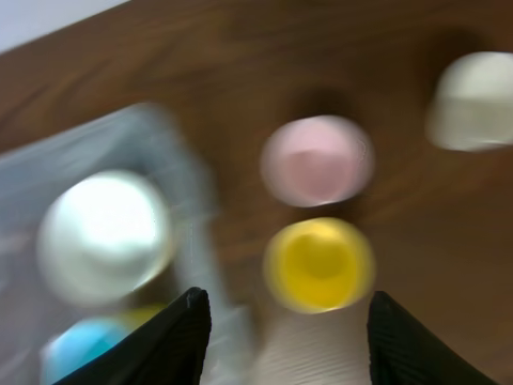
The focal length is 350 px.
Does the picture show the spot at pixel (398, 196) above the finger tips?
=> Yes.
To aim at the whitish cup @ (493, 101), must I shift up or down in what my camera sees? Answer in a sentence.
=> It has to go up to point at the whitish cup @ (493, 101).
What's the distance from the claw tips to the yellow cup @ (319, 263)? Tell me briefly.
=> It measures 22.6 centimetres.
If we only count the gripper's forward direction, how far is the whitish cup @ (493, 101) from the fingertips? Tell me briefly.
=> 25.1 centimetres more.
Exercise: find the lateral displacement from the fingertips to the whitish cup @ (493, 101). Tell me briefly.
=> Just about 19.0 centimetres right.
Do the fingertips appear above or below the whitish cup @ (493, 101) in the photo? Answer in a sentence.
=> The fingertips appear below the whitish cup @ (493, 101) in the photo.
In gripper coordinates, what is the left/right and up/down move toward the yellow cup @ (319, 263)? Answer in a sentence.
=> It's 3.0 centimetres right and 12.0 centimetres down in the gripper's frame.
